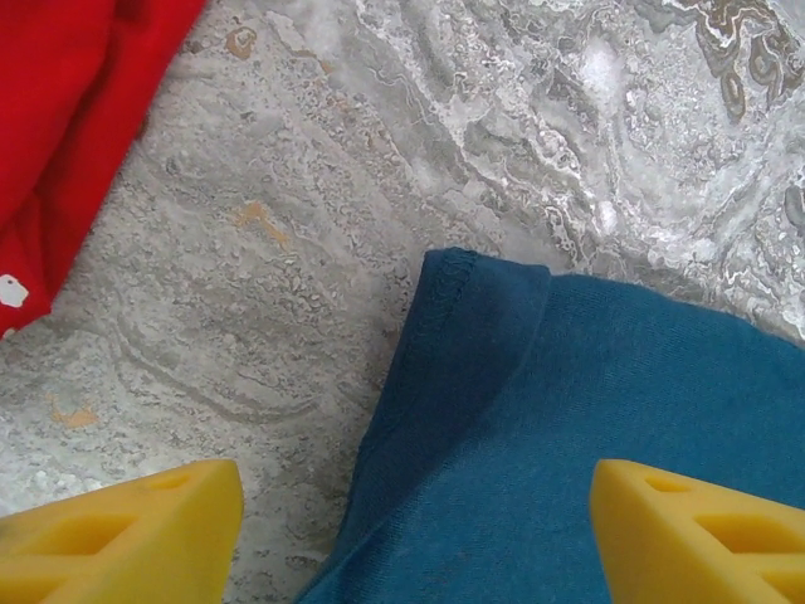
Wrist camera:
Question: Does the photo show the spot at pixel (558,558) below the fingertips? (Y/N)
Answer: Y

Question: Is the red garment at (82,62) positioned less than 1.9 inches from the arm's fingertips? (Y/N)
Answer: N

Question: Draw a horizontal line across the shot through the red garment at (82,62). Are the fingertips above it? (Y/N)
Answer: N

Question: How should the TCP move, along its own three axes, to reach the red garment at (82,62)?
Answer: 2.7 inches to the left; 2.9 inches up; 1.6 inches forward

